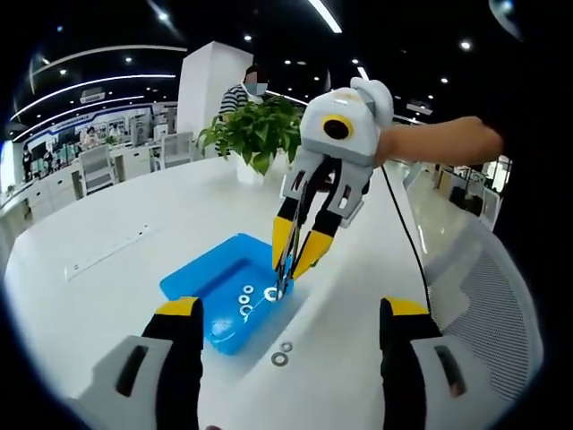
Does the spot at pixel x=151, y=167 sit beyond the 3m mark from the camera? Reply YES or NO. NO
